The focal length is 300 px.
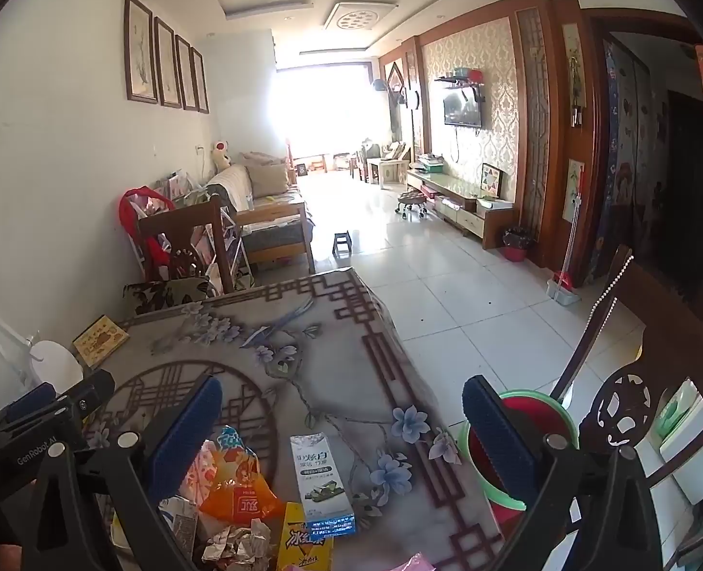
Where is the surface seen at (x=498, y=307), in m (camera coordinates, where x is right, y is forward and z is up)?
(0.970, 1.791, -0.141)

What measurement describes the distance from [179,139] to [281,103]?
182.0 cm

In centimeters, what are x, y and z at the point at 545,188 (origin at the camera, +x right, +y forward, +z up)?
(154.0, 189.8, 78.2)

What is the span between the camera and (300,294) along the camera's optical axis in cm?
72.0

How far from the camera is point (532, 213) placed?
2163mm

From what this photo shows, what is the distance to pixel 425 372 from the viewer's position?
1.414 m

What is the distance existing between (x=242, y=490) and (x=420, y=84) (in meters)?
4.406

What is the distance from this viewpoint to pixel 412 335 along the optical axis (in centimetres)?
165.8

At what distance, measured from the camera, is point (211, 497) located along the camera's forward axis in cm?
25.2

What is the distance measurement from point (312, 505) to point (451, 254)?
248.0 centimetres

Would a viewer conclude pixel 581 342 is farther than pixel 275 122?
No

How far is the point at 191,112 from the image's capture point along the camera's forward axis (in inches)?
80.40

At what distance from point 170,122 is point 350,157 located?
4050 millimetres

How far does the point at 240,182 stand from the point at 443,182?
88.68 inches

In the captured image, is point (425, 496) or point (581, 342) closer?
point (425, 496)

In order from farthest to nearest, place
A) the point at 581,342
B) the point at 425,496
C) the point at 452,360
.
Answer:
the point at 452,360 > the point at 581,342 > the point at 425,496

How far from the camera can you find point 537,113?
1.726 metres

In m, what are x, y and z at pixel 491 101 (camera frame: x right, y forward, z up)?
(1.381, 2.268, 1.815)

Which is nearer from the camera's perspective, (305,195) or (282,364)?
(282,364)

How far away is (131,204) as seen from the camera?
3.195 ft

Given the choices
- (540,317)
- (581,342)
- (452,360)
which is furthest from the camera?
(540,317)

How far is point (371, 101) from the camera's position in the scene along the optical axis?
4585 millimetres

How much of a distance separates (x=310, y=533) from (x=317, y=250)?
263.4 cm
